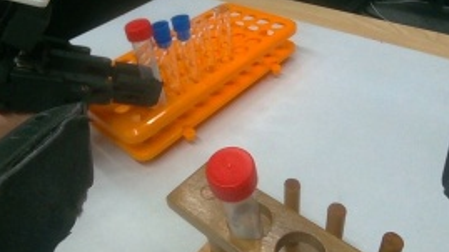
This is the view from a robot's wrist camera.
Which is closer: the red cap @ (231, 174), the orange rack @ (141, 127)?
red cap
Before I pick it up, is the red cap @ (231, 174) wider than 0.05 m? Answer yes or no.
No
